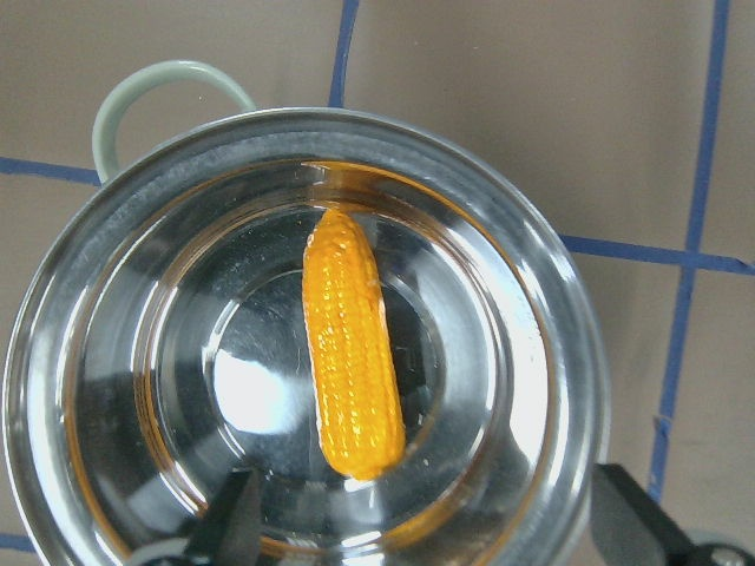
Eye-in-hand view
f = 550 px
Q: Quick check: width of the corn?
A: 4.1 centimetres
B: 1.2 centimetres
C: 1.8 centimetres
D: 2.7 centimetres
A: A
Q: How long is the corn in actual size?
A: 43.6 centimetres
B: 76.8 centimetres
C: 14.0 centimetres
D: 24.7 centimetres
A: C
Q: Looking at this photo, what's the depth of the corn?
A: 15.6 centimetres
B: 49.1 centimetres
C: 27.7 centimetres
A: C
